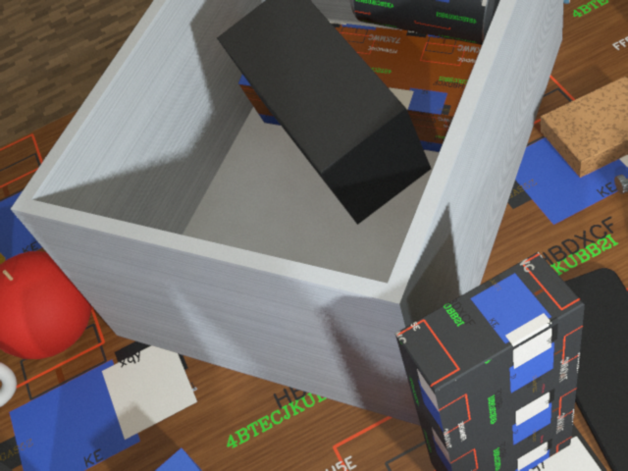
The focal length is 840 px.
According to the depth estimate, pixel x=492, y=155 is 570 millimeters from the camera.
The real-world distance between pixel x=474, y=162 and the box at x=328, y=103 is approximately 106 millimeters.
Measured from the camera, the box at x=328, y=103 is 560 millimeters away.
